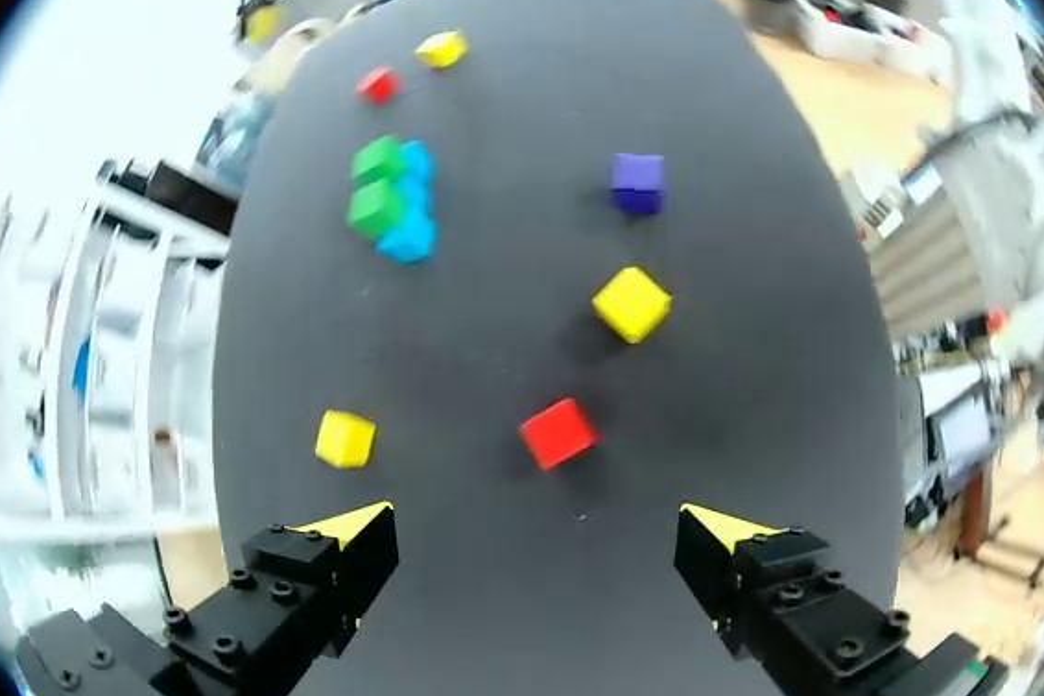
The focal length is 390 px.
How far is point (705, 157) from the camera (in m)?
0.241
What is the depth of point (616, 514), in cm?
22.7
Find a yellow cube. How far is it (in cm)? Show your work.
Location: (633, 305)
Edges: (610, 281), (655, 326)
Apparent size = √((655 - 610)² + (326 - 281)²) = 64 px
Physical size ≈ 3.7 cm
Depth = focal length × physical size / apparent size = 390 × 3.7 / 64 = 22.5 cm
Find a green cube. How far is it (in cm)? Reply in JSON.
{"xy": [375, 213], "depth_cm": 24.2}
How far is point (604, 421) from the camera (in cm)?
23.8
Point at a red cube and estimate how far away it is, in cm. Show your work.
Location: (559, 432)
Edges: (531, 449), (585, 417)
Apparent size = √((585 - 531)² + (449 - 417)²) = 63 px
Physical size ≈ 3.5 cm
Depth = focal length × physical size / apparent size = 390 × 3.5 / 63 = 21.7 cm
